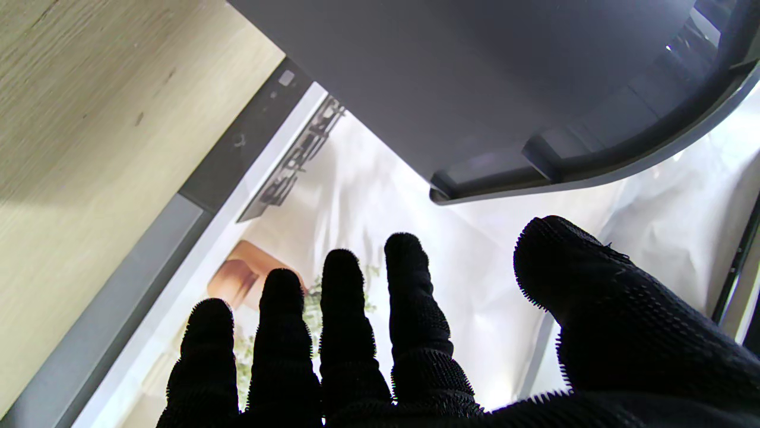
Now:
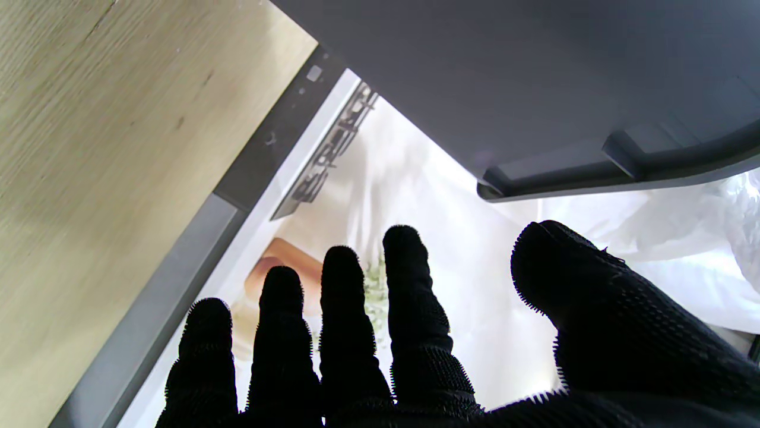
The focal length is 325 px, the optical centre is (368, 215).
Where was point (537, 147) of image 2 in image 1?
[473, 151]
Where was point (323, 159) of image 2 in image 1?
[292, 163]
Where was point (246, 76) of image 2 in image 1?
[212, 76]
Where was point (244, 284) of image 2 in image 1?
[207, 287]
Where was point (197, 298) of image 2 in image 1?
[157, 301]
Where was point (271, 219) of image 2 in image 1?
[237, 221]
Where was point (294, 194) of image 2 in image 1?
[262, 196]
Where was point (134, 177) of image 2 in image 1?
[88, 172]
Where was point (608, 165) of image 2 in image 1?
[529, 169]
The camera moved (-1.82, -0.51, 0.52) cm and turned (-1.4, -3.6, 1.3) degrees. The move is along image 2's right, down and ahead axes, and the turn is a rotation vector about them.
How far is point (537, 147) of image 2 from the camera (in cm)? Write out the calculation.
In image 1: (473, 151)
Lens distortion: small
Corrected for the turn = (473, 151) rotated by (1.4, 3.6, -1.3) degrees = (495, 138)
Parallax in x = 495 - 537 = -42 px
Pixels from centre = 495 - 368 = 127 px
Depth = (focal length · move right - pixels from centre · move ahead) / parallax = (325 · (-1.82) - 127 · 0.52) / (-42) = (-591.5 - 66.04) / (-42) = -657.54 / (-42) = 15.7 cm
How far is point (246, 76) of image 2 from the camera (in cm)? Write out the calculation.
In image 1: (212, 76)
Lens distortion: small
Corrected for the turn = (212, 76) rotated by (1.4, 3.6, -1.3) degrees = (232, 74)
Parallax in x = 232 - 246 = -14 px
Pixels from centre = 232 - 368 = -136 px
Depth = (focal length · move right - pixels from centre · move ahead) / parallax = (325 · (-1.82) - (-136) · 0.52) / (-14) = (-591.5 - (-70.72)) / (-14) = -520.78 / (-14) = 37.2 cm
